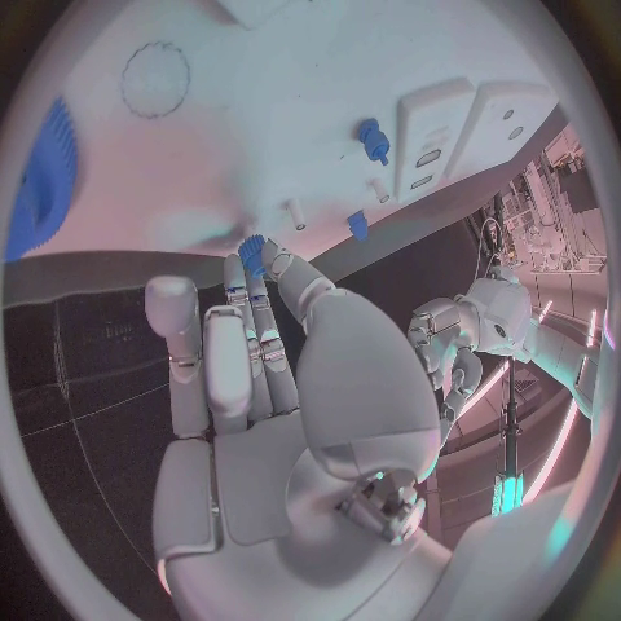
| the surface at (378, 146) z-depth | 0.072 m. |
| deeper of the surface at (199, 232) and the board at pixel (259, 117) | The surface at (199, 232). |
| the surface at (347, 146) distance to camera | 0.086 m. |
